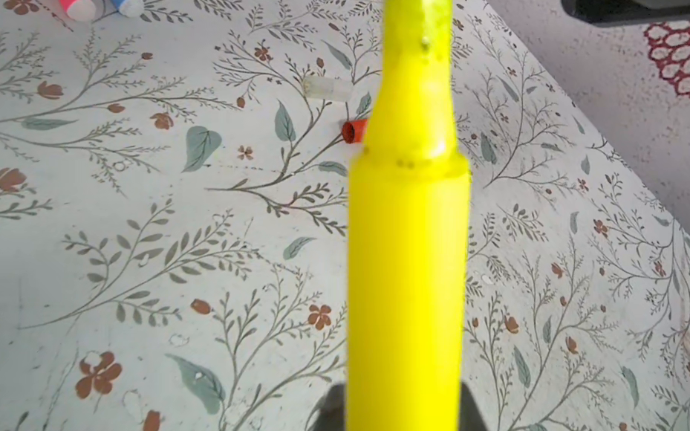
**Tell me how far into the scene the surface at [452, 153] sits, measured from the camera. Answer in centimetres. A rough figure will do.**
The surface at [452, 153] has a depth from the camera of 6 centimetres.

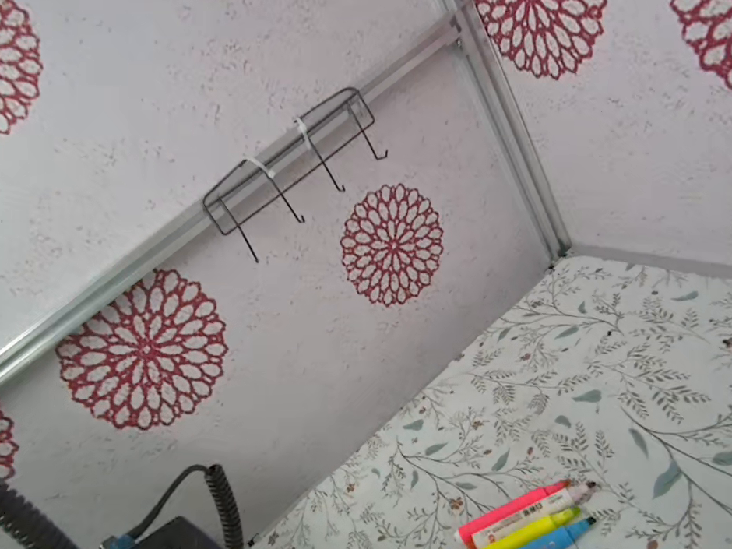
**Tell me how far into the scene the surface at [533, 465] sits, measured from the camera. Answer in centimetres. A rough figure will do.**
The surface at [533, 465] has a depth from the camera of 54 centimetres.

